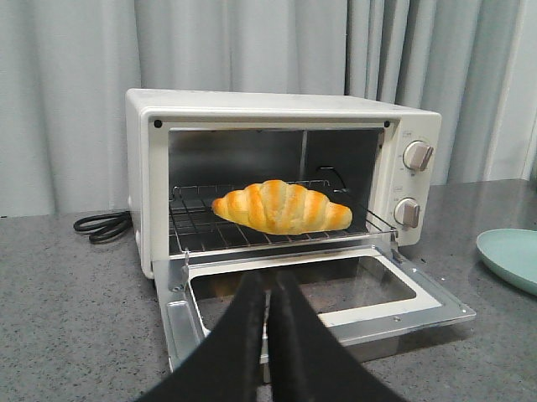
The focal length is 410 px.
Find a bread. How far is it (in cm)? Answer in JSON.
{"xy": [274, 207], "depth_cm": 43.5}
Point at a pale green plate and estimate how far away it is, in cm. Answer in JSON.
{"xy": [508, 250], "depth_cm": 58.4}
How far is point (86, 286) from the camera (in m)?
0.470
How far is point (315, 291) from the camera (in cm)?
47.2
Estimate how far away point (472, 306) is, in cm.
46.4
